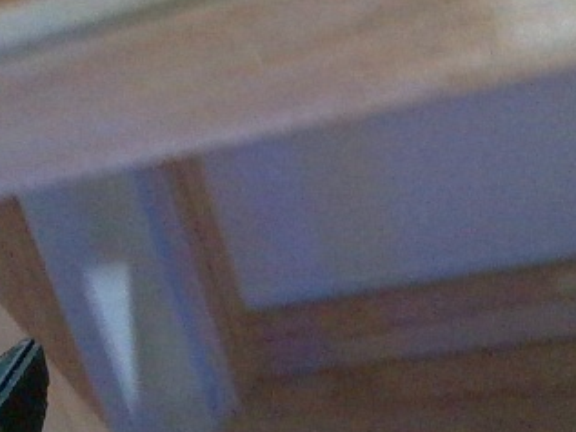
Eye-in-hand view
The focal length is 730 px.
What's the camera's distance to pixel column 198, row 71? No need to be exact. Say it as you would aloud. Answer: Twenty-six centimetres
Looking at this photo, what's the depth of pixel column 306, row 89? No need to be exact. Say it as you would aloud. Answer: Twenty-five centimetres
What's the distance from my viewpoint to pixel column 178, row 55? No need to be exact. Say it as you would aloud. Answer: Twenty-six centimetres
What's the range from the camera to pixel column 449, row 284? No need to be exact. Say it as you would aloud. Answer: Sixty centimetres
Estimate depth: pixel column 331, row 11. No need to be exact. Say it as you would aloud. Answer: Twenty-four centimetres
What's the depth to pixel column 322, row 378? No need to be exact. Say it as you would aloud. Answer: Sixty-two centimetres
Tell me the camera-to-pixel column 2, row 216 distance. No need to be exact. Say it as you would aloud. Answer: Thirty-five centimetres
